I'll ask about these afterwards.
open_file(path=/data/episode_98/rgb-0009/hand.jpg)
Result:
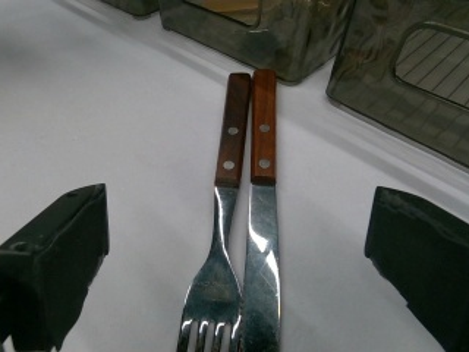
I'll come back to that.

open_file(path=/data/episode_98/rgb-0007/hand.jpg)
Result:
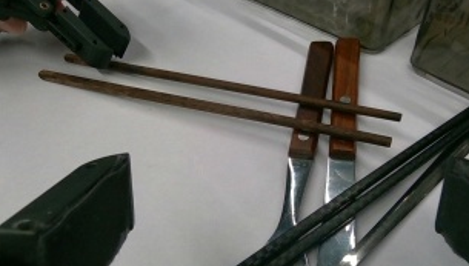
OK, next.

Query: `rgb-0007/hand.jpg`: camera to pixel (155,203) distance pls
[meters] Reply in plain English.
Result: 0.167 metres from the camera.
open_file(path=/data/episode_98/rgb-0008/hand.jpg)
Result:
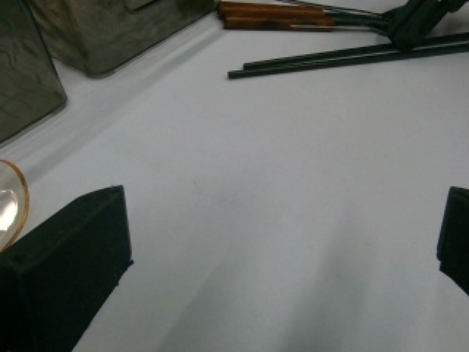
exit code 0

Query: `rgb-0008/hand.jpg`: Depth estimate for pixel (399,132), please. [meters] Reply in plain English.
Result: Pixel (399,132) sits about 0.200 metres away.
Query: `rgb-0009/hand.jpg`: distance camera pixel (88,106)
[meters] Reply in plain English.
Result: 0.214 metres from the camera.
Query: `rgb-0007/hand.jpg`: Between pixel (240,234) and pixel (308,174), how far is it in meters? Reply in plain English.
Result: My estimate is 0.043 metres.
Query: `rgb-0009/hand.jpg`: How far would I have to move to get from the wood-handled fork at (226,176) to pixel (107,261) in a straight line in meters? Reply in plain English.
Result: Straight line: 0.070 metres.
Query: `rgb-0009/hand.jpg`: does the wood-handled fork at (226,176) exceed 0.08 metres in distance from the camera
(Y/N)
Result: Y
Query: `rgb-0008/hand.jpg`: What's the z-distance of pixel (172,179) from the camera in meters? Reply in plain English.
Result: Somewhere near 0.167 metres.
